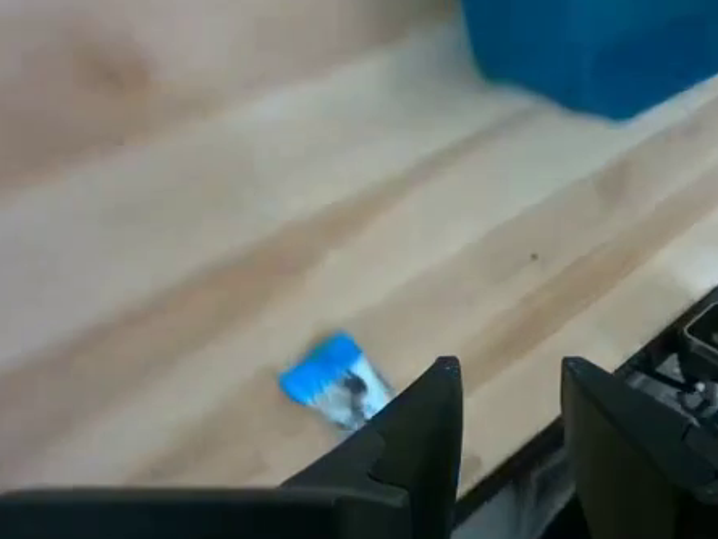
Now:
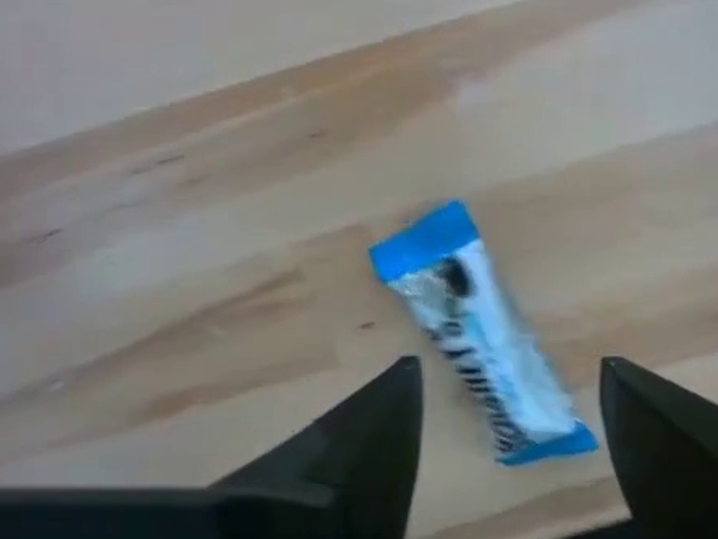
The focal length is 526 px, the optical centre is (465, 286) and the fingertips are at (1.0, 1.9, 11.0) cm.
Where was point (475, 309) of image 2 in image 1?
[368, 398]
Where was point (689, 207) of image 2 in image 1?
[478, 287]
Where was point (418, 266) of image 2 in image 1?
[324, 385]
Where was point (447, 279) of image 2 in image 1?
[347, 387]
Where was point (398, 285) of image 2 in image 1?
[312, 401]
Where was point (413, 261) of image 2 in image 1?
[319, 382]
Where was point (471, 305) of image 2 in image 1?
[366, 398]
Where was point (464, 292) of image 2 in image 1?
[360, 391]
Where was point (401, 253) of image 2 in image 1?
[308, 378]
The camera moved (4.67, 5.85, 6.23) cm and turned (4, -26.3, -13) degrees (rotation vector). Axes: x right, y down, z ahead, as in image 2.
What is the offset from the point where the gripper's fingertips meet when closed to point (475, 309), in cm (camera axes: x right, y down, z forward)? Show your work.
Match in image 1: (368, 398)
Lens distortion: small
Corrected for the turn = (368, 398) rotated by (-4, 26.3, 13) degrees = (584, 441)
Parallax in y = 441 - 309 = 132 px
Pixels from centre = 441 - 286 = 155 px
Depth = (focal length · move down - pixels from centre · move ahead) / parallax = (526 · 5.85 - 155 · 6.23) / 132 = (3077.1 - 965.65) / 132 = 2111.45 / 132 = 16.0 cm
Right of the camera = (x - centre x) · depth / focal length = (475 - 465) · 16.0 / 526 = 0.3 cm
Down from the camera = (y - centre y) · depth / focal length = (309 - 286) · 16.0 / 526 = 0.7 cm
From the fingertips = (right, down, depth) - fingertips = (0.3, 0.7, 16.0) - (1.0, 1.9, 11.0) = (-0.7, -1.2, 5.0) cm
Is that point where the fingertips would close? no
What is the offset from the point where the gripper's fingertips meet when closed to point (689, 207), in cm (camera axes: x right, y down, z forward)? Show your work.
Match in image 1: (478, 287)
Lens distortion: small
Corrected for the turn = (478, 287) rotated by (-4, 26.3, 13) degrees = (734, 360)
Parallax in y = 360 - 207 = 153 px
Pixels from centre = 360 - 286 = 74 px
Depth = (focal length · move down - pixels from centre · move ahead) / parallax = (526 · 5.85 - 74 · 6.23) / 153 = (3077.1 - 461.02) / 153 = 2616.08 / 153 = 17.1 cm
Right of the camera = (x - centre x) · depth / focal length = (689 - 465) · 17.1 / 526 = 7.3 cm
Down from the camera = (y - centre y) · depth / focal length = (207 - 286) · 17.1 / 526 = -2.6 cm
From the fingertips = (right, down, depth) - fingertips = (7.3, -2.6, 17.1) - (1.0, 1.9, 11.0) = (6.3, -4.5, 6.1) cm
Is that point where the fingertips would close? no
